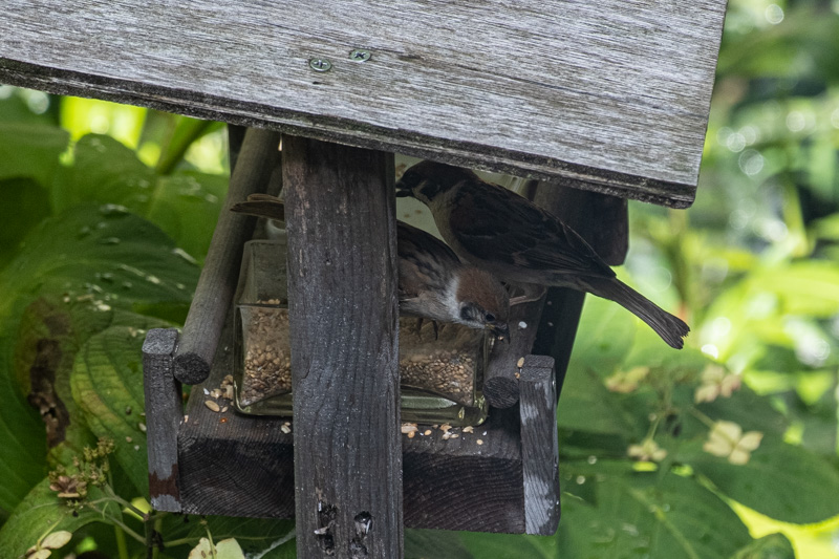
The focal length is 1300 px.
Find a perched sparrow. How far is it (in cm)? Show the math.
Position in the image: (522, 241)
Opposite edges: (403, 174), (686, 334)
Size in the image = sqrt((686 - 403)**2 + (334 - 174)**2) = 325 px
Actual size ~ 13.1 cm
Distance from the camera = focal length * actual size / size in the image = 1300 * 13.1 / 325 = 52.4 cm
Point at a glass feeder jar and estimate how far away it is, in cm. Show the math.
Position in the image: (421, 351)
Opposite edges: (236, 320), (481, 385)
Size in the image = sqrt((481 - 236)**2 + (385 - 320)**2) = 253 px
Actual size ~ 10.2 cm
Distance from the camera = focal length * actual size / size in the image = 1300 * 10.2 / 253 = 52.4 cm
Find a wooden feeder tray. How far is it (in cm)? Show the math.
Position in the image: (429, 461)
Opposite edges: (149, 436), (558, 477)
Size in the image = sqrt((558 - 149)**2 + (477 - 436)**2) = 411 px
Actual size ~ 16.1 cm
Distance from the camera = focal length * actual size / size in the image = 1300 * 16.1 / 411 = 50.9 cm
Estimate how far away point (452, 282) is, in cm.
50.5
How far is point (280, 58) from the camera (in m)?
0.410
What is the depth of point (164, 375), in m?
0.498
